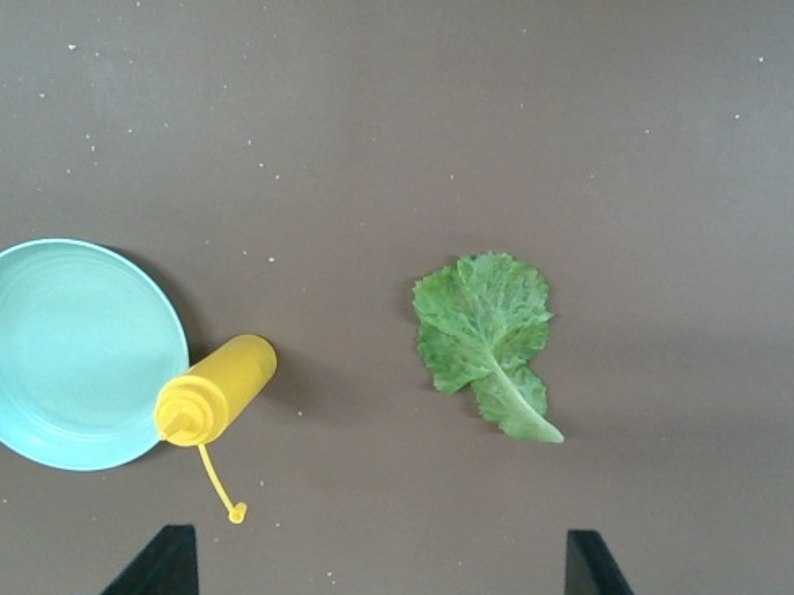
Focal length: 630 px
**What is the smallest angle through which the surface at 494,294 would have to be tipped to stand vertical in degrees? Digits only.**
78

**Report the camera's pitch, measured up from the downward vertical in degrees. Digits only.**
10

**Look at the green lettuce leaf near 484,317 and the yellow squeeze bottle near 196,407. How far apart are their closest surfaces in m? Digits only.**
0.117

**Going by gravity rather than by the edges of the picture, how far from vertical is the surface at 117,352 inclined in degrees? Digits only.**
88

